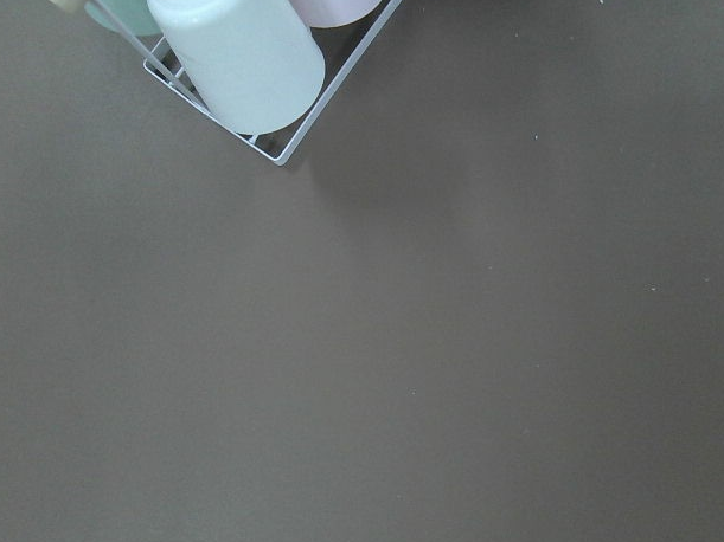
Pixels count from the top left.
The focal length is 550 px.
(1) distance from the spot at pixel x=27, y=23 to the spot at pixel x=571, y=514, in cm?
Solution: I get 55.3cm.
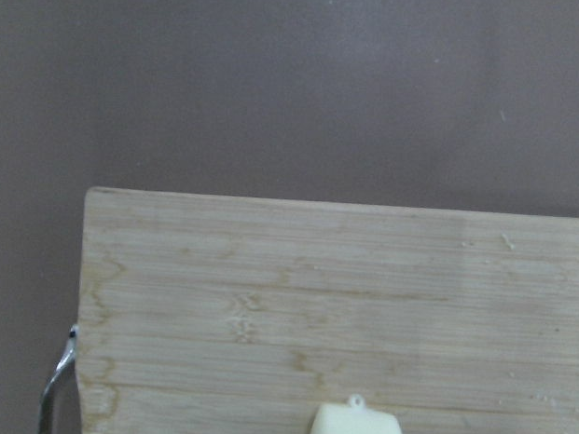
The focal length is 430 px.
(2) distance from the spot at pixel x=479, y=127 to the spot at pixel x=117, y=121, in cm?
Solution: I get 17.2cm.
